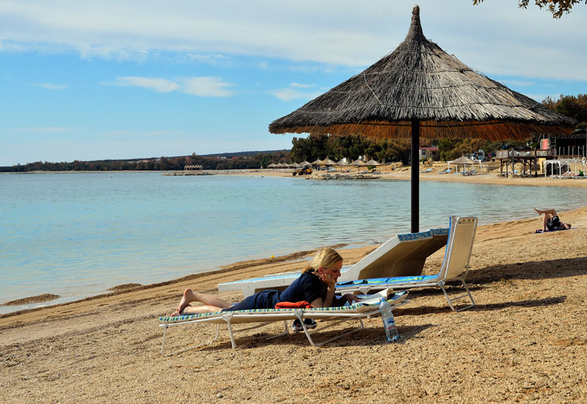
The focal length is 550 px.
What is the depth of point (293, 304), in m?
4.082
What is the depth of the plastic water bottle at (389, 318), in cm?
389.8
